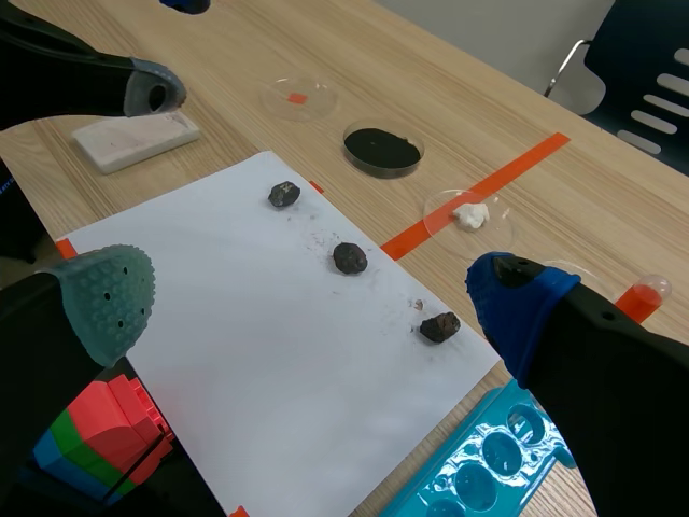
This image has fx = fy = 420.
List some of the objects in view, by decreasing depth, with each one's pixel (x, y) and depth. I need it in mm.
1. black chair: [640, 52], 966 mm
2. petri dish: [298, 98], 507 mm
3. petri dish: [381, 149], 463 mm
4. black powder: [370, 149], 460 mm
5. petri dish: [498, 234], 407 mm
6. white clay lump: [469, 217], 399 mm
7. petri dish: [589, 279], 386 mm
8. dark rock: [284, 194], 377 mm
9. dark rock: [348, 257], 345 mm
10. dark rock: [438, 329], 311 mm
11. white paper sheet: [283, 349], 304 mm
12. colorful plastic block: [96, 415], 240 mm
13. colorful plastic block: [68, 441], 229 mm

